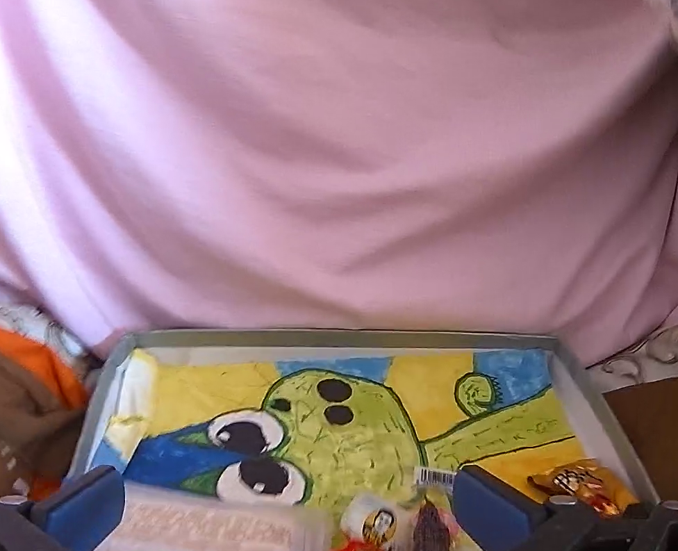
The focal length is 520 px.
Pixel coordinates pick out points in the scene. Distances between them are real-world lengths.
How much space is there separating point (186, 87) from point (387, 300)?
0.215m

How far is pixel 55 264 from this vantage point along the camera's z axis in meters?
0.340

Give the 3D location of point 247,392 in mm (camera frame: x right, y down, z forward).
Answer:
(-66, 85, 367)

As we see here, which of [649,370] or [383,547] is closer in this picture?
[383,547]

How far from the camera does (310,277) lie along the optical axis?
14.60 inches

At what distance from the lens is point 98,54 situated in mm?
331

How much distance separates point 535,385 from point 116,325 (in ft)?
1.096

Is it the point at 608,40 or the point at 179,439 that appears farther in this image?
the point at 608,40

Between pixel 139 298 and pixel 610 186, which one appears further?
pixel 610 186

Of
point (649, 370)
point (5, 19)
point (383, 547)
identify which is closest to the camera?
point (383, 547)

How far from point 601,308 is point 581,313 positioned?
2.2 cm

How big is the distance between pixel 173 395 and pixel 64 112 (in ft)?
0.746

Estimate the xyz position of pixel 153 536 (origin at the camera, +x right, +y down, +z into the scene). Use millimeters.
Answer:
(-94, 133, 230)

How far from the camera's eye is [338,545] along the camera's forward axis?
248mm

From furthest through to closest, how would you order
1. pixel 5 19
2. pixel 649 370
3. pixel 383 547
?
1. pixel 649 370
2. pixel 5 19
3. pixel 383 547

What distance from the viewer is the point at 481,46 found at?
382mm

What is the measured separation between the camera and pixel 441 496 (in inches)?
11.85

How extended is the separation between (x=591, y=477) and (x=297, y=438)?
20.2 centimetres

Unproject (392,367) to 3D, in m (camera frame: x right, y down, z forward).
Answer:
(0.041, 0.069, 0.393)

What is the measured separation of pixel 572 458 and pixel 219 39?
39.0cm

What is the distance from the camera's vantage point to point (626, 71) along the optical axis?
371mm

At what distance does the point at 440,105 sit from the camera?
377 millimetres

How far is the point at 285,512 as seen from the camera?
26.7cm
